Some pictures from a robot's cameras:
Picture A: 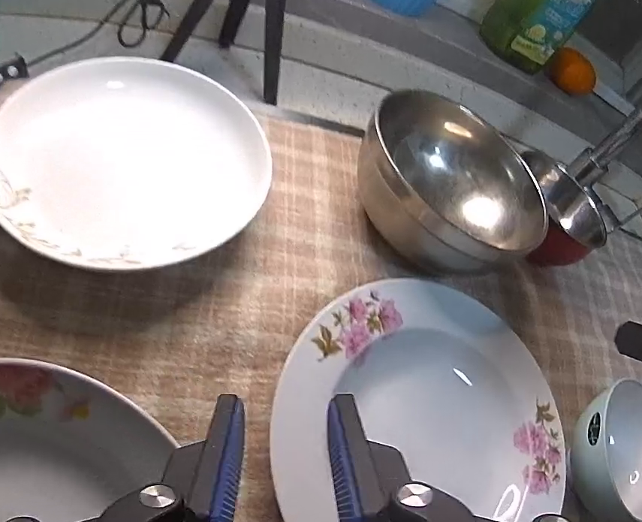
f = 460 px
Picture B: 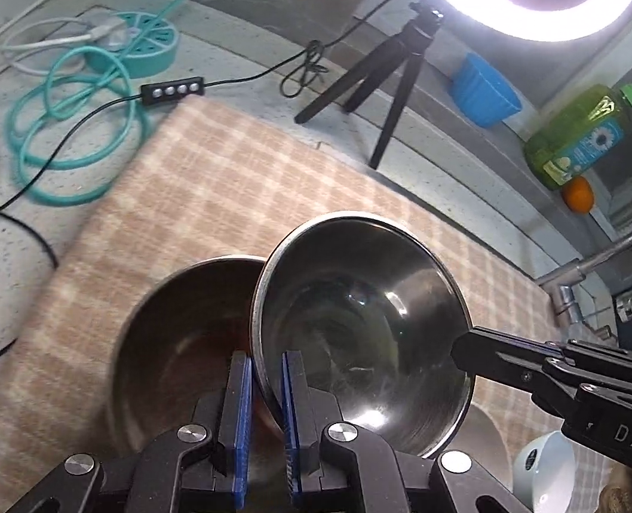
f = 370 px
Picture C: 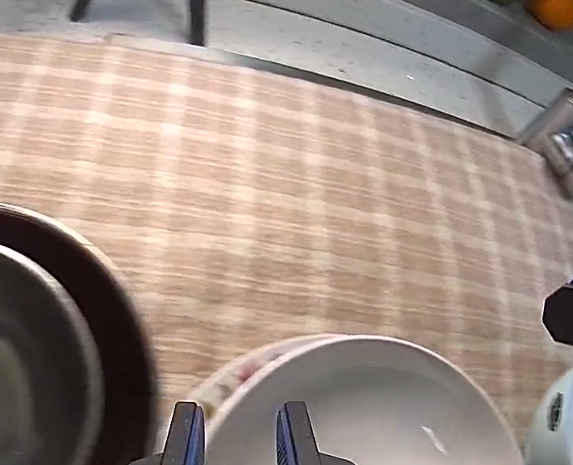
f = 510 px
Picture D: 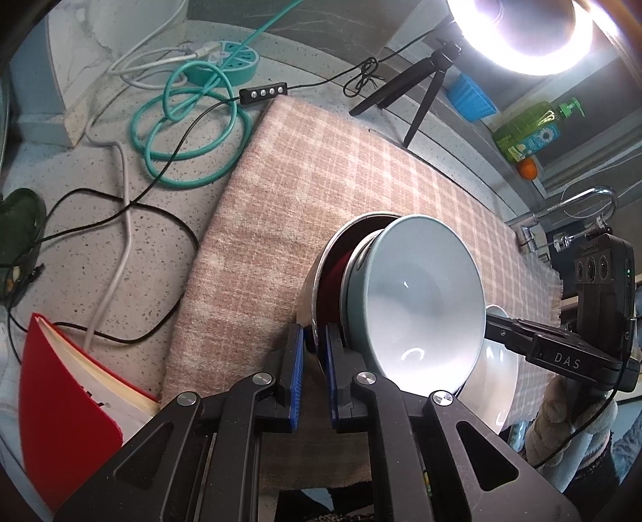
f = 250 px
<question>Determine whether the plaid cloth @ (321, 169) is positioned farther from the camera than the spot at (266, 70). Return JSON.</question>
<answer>{"value": false}</answer>
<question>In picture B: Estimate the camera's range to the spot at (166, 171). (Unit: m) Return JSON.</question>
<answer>{"value_m": 0.272}</answer>
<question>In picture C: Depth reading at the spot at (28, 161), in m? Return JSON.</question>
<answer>{"value_m": 0.261}</answer>
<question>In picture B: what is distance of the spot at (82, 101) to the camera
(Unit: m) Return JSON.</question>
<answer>{"value_m": 0.291}</answer>
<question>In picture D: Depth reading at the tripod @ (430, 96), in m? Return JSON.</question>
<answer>{"value_m": 0.278}</answer>
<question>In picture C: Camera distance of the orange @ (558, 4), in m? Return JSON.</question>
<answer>{"value_m": 0.511}</answer>
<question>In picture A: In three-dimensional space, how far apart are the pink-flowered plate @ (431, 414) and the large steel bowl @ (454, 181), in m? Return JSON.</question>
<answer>{"value_m": 0.177}</answer>
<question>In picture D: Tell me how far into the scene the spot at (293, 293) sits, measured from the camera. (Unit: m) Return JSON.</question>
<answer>{"value_m": 0.199}</answer>
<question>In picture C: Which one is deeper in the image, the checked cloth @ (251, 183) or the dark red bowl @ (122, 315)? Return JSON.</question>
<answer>{"value": "checked cloth"}</answer>
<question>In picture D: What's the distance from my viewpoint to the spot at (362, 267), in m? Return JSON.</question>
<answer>{"value_m": 0.117}</answer>
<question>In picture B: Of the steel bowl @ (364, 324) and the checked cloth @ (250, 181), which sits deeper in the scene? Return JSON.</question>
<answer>{"value": "checked cloth"}</answer>
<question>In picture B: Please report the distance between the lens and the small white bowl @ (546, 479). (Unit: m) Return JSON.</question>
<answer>{"value_m": 0.295}</answer>
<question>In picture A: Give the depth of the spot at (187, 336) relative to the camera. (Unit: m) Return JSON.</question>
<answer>{"value_m": 0.234}</answer>
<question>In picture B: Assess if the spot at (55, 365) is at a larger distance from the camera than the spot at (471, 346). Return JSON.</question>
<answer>{"value": true}</answer>
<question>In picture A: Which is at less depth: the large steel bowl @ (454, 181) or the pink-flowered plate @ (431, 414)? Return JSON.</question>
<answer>{"value": "pink-flowered plate"}</answer>
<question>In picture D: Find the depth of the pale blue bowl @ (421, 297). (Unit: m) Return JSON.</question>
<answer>{"value_m": 0.148}</answer>
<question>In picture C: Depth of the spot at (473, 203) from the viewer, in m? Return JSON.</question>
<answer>{"value_m": 0.383}</answer>
